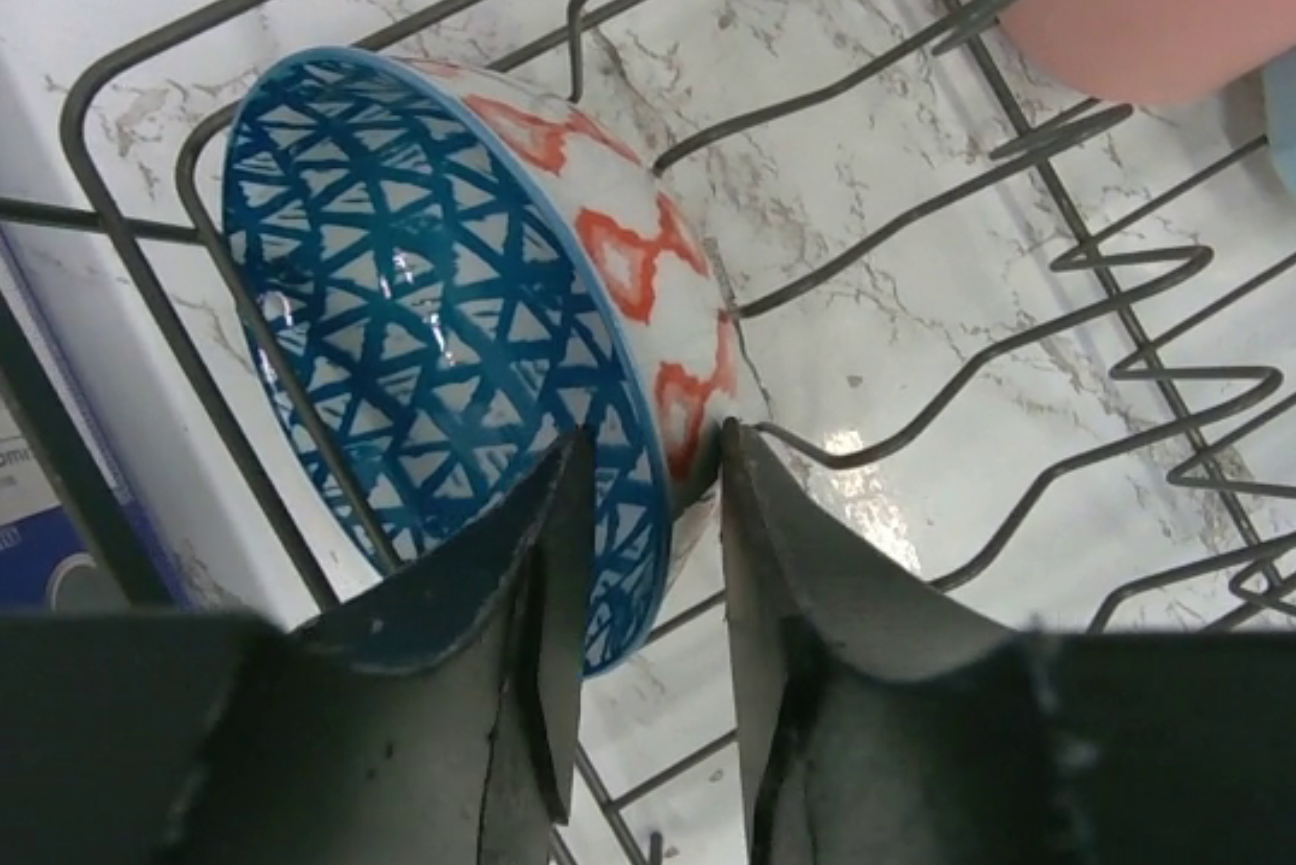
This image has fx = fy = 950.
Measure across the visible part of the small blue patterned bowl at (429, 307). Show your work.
Real span ≈ 11.0 cm
Edges: (292, 58), (628, 651)
Span in pixels = sqrt((628 - 292)^2 + (651 - 58)^2) = 682 px
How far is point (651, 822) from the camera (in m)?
0.244
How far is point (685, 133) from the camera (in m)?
0.247
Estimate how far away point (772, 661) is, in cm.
8.1
